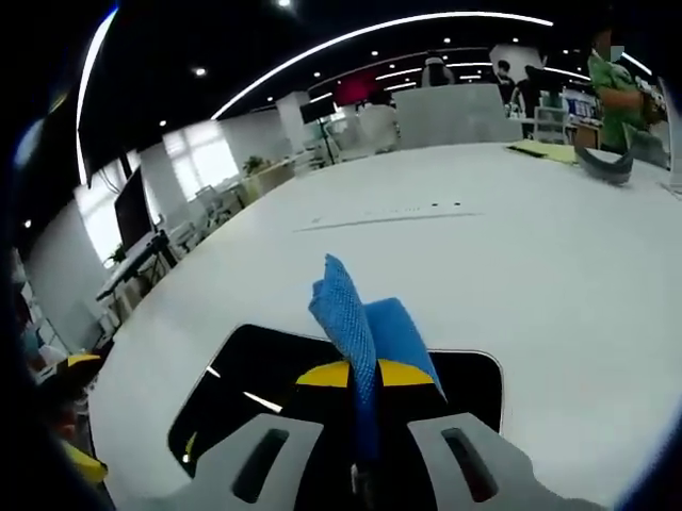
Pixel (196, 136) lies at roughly 336.2 centimeters from the camera.
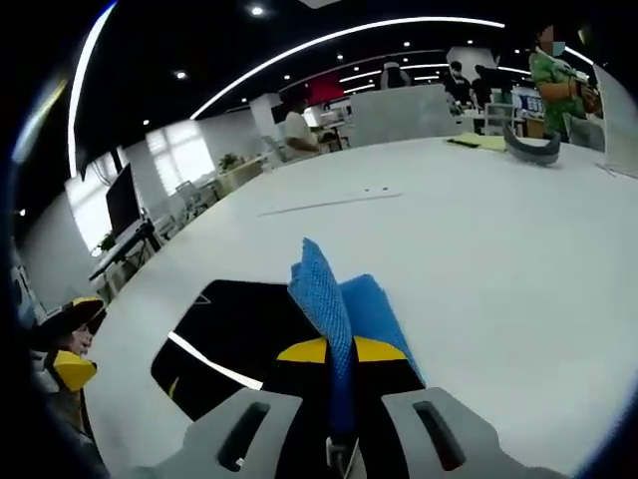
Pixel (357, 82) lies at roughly 450.6 centimeters from the camera.
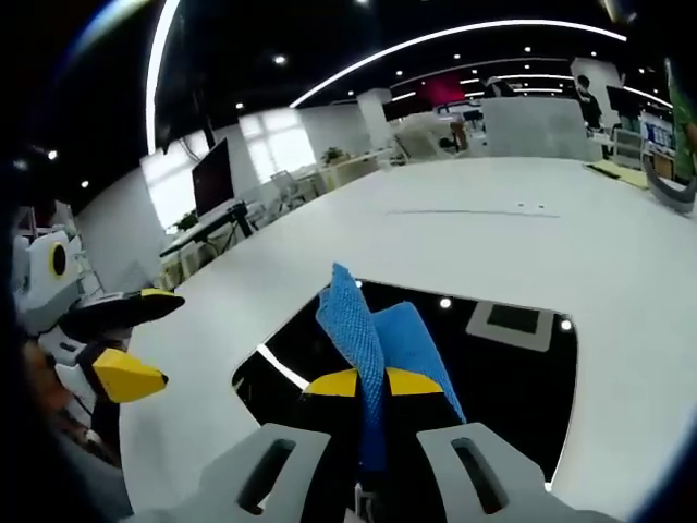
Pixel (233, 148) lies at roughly 347.5 centimeters from the camera.
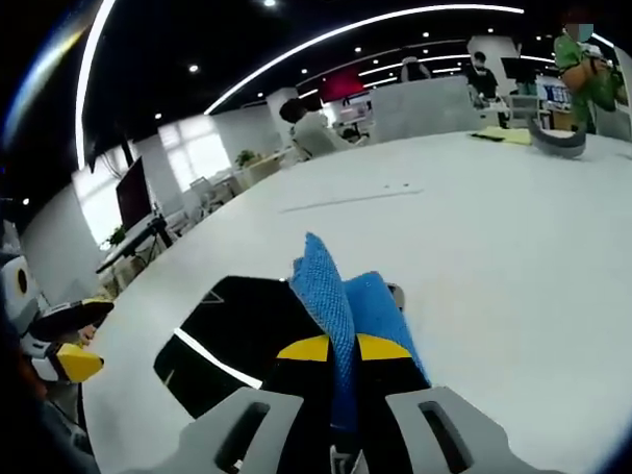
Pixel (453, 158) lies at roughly 30.9 centimeters from the camera.
